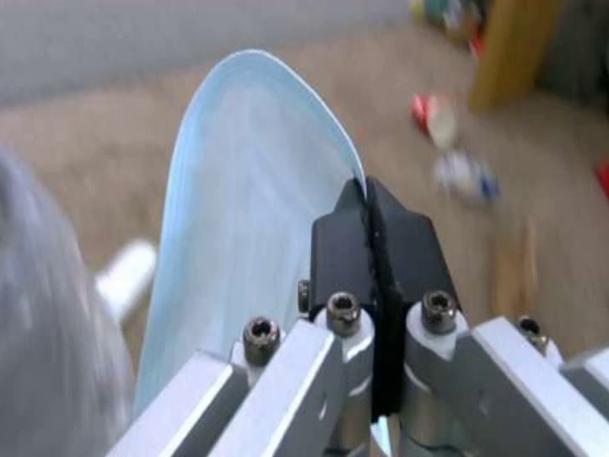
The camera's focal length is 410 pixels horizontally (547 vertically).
Between the spot at 134,154 and the spot at 33,72, which is at greater depth?
Answer: the spot at 33,72
How far is the spot at 115,21 located from the spot at 416,40?
Answer: 1.16 metres
How much distance separates the camera from the spot at 416,40?
Answer: 1.63 metres
Pick the farther one: the spot at 404,110 or the spot at 379,163.
Answer: the spot at 404,110
Guess how far the spot at 497,26 is from the lens.
Answer: 1.16 metres
